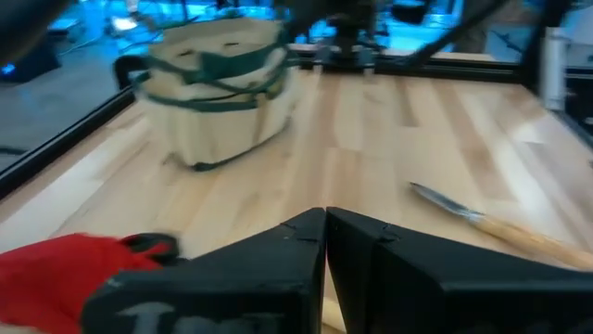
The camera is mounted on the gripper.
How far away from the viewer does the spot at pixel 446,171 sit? 0.38 metres
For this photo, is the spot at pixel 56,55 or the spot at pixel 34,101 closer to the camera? the spot at pixel 34,101
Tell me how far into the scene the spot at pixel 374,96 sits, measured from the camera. 0.55 metres
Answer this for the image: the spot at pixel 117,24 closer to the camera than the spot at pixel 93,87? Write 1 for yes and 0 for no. 0
